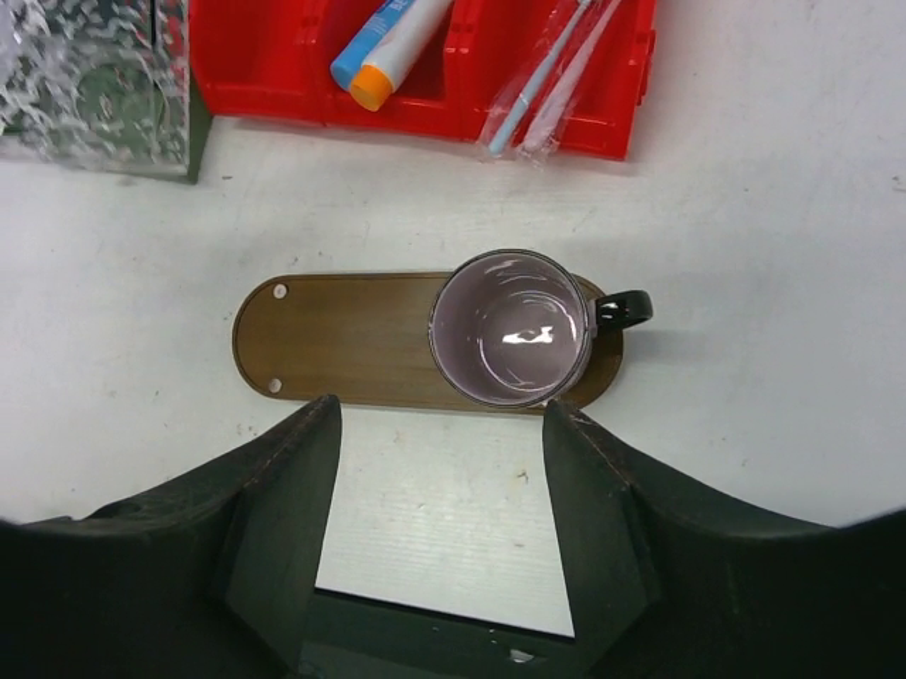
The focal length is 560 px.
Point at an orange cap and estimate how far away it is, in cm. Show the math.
Position in the image: (373, 88)
Endpoints: (355, 75), (385, 99)
Size in the image = sqrt((385 - 355)^2 + (99 - 75)^2) = 38 px
True size: about 2.7 cm
Distance from the camera = focal length * true size / size in the image = 560 * 2.7 / 38 = 39.8 cm
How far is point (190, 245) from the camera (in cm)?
51.5
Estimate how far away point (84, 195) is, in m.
0.561
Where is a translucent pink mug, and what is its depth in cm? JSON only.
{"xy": [514, 324], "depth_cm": 38.8}
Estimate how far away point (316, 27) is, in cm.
40.6
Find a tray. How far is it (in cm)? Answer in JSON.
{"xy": [344, 335], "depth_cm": 42.9}
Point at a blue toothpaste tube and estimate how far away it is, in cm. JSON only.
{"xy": [347, 64], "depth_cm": 41.2}
